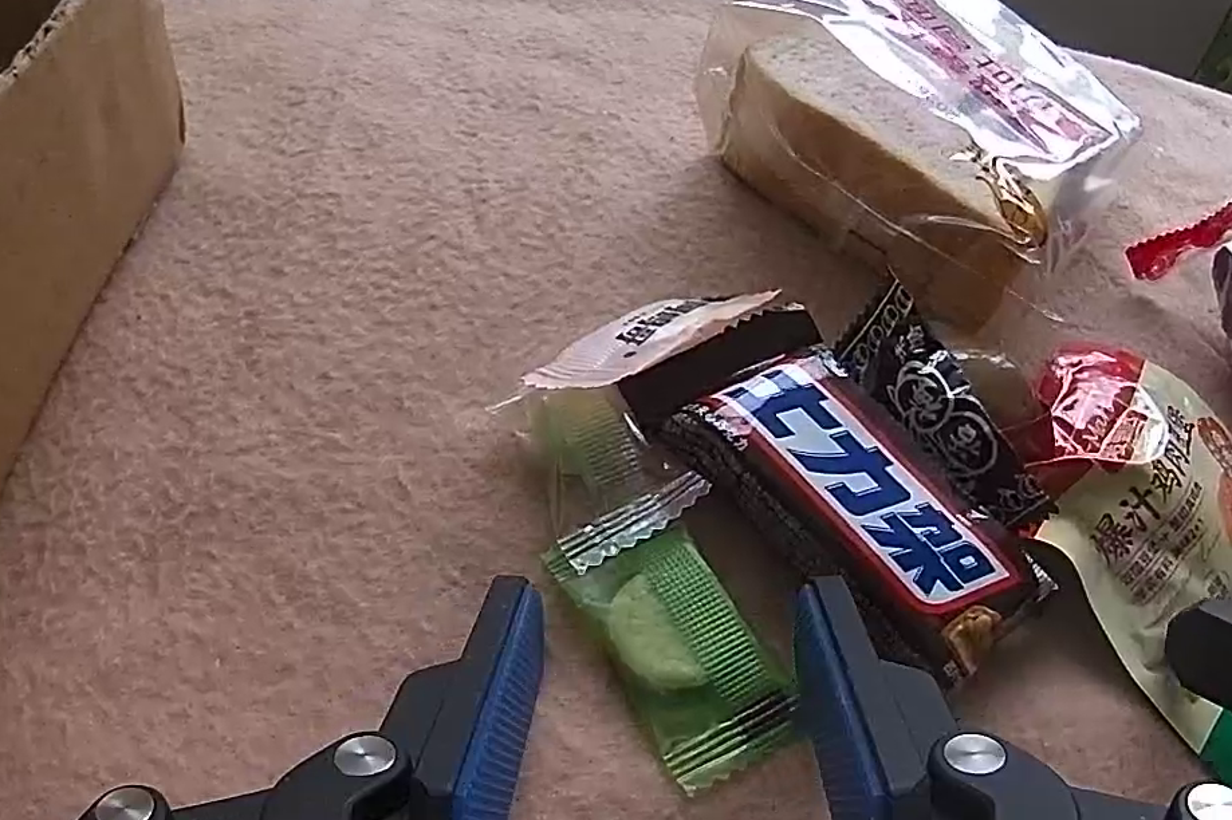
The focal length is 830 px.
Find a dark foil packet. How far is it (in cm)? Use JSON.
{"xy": [889, 351], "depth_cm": 14.3}
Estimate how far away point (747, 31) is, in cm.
17.6
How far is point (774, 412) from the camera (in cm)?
13.6
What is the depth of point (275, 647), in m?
0.113
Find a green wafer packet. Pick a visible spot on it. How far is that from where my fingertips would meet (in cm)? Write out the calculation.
Where the fingertips would meet: pixel (668, 602), depth ≈ 13.1 cm
Green wafer packet: pixel (703, 684), depth ≈ 12.0 cm
Forward = object depth − fingertip depth = 12.0 − 13.1 = -1.1 cm
Right of the fingertips ≈ 0.5 cm
Down from the fingertips ≈ 1.0 cm
Total distance = √(forward² + right² + down²) = √((-1.1)² + 0.5² + 1.0²) = 1.6 cm
